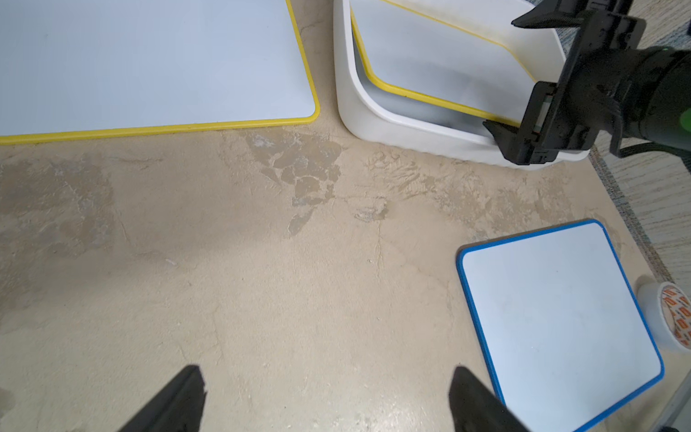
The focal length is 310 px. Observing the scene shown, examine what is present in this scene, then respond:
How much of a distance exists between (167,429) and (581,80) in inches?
13.24

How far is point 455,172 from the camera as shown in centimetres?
40.4

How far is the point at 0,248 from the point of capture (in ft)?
0.690

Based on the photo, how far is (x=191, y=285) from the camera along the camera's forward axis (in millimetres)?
250

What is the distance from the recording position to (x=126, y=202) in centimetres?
24.9

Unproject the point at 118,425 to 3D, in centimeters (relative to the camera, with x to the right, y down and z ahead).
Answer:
(-15.9, 13.7, 20.9)

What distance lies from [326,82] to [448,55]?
20.4 cm

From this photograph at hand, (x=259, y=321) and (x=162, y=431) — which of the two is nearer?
(x=162, y=431)

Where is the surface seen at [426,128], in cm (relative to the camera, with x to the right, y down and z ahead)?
(8.0, -8.3, 31.2)

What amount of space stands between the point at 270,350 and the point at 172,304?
87 millimetres

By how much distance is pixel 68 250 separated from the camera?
0.225 metres

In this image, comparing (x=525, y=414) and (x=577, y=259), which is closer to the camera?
(x=525, y=414)

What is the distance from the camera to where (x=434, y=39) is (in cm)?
44.8

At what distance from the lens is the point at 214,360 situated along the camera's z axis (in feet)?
0.793

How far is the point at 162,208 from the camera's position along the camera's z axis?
258mm

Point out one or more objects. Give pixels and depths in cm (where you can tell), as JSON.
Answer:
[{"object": "yellow-edged whiteboard", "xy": [441, 53], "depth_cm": 44.6}, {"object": "tape roll", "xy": [672, 318]}]

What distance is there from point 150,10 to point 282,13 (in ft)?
0.468

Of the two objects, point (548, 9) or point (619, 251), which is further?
point (619, 251)
